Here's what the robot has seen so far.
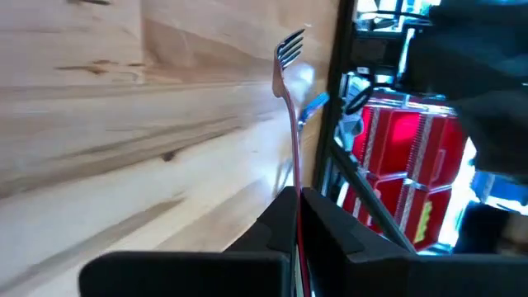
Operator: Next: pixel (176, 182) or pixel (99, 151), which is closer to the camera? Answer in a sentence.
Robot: Pixel (99, 151) is in front.
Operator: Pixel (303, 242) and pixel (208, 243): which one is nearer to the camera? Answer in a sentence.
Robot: The nearer one is pixel (303, 242).
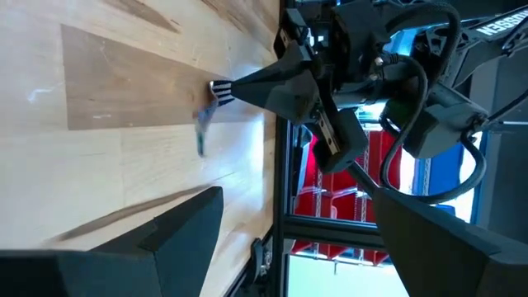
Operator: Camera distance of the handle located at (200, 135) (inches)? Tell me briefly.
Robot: Roughly 8.7 in.
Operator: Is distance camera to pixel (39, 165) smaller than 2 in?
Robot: no
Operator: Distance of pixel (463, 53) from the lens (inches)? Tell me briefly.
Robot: 11.8 in from the camera.
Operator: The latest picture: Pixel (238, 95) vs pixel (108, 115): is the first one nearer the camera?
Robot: no
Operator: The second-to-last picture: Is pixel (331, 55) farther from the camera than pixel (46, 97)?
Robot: yes
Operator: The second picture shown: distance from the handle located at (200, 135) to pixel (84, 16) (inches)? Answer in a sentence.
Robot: They're about 4.6 in apart.
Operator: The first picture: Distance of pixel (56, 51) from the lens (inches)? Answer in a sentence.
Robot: The depth is 3.5 in.
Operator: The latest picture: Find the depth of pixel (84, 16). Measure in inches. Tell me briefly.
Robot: About 4.6 in.
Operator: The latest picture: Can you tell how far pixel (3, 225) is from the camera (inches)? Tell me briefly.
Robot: Estimated at 3.7 in.
